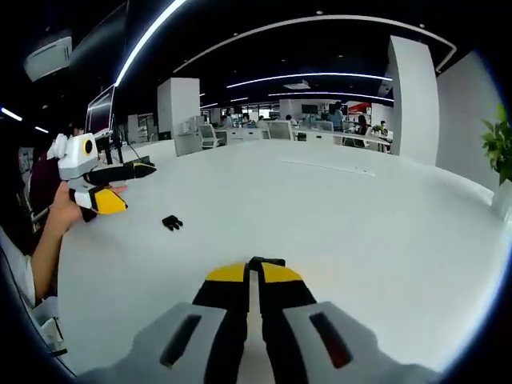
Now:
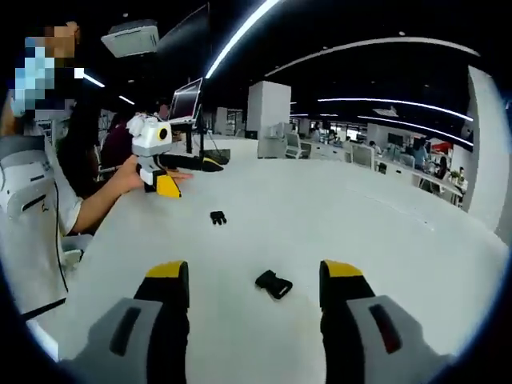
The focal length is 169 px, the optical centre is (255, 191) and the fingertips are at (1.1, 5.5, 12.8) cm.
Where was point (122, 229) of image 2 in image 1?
[80, 268]
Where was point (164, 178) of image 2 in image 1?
[102, 193]
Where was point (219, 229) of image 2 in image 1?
[178, 233]
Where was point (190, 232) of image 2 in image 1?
[152, 247]
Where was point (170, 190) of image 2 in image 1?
[113, 204]
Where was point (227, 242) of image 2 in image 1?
[191, 245]
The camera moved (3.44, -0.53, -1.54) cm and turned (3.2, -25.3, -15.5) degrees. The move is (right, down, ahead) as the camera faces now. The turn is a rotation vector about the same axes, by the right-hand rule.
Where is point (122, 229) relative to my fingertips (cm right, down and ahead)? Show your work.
Match in image 1: (80, 268)
Lens distortion: too large to triangulate
Depth ≈ 18.1 cm
Right of the camera ≈ -18.9 cm
Down from the camera ≈ 5.3 cm
From the fingertips = (right, down, depth) − fingertips = (-18.9, 5.3, 18.1) − (1.1, 5.5, 12.8) = (-20.0, -0.2, 5.3) cm
Between the fingers? no
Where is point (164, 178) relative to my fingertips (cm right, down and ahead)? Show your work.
Match in image 1: (102, 193)
Lens distortion: too large to triangulate
Depth ≈ 22.6 cm
Right of the camera ≈ -13.5 cm
Down from the camera ≈ -2.0 cm
From the fingertips = (right, down, depth) − fingertips = (-13.5, -2.0, 22.6) − (1.1, 5.5, 12.8) = (-14.6, -7.5, 9.8) cm
Between the fingers? no
